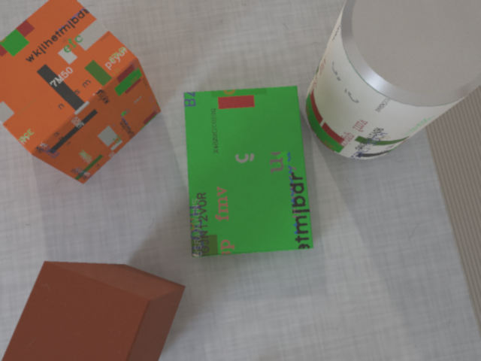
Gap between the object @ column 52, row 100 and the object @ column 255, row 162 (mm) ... 17
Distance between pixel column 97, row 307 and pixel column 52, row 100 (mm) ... 115
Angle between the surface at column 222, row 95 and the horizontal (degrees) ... 0
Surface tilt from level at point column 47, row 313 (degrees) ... 0
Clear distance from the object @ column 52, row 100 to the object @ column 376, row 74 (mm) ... 99
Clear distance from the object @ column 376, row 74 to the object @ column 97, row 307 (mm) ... 130
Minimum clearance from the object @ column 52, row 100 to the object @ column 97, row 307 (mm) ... 60
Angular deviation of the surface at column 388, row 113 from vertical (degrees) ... 0
